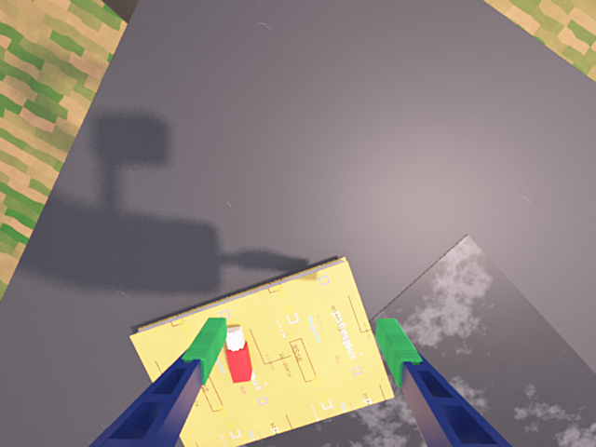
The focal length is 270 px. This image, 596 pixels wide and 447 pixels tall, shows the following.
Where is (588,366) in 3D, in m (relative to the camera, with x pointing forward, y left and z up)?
(0.242, -0.259, -0.128)

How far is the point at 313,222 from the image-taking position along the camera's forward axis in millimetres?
222

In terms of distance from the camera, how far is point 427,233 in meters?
0.223

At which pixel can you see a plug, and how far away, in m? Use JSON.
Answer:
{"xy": [238, 356], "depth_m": 0.214}

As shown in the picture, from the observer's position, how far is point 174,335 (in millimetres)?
224

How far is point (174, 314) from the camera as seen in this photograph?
0.235 m

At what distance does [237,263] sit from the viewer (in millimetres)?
228

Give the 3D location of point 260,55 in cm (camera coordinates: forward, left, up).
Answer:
(20.2, 2.8, 12.5)

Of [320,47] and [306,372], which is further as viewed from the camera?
[306,372]

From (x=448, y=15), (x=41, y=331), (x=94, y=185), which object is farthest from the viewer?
(x=41, y=331)

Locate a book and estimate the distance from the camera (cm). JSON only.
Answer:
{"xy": [288, 355], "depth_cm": 22.7}

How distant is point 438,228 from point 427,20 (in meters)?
0.156

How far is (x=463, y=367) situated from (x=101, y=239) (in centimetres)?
33.2

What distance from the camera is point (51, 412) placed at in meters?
0.251

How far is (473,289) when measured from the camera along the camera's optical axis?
230mm

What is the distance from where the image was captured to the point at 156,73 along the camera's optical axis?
20.4 cm

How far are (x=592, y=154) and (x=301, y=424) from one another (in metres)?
0.326

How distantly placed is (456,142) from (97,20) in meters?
1.407
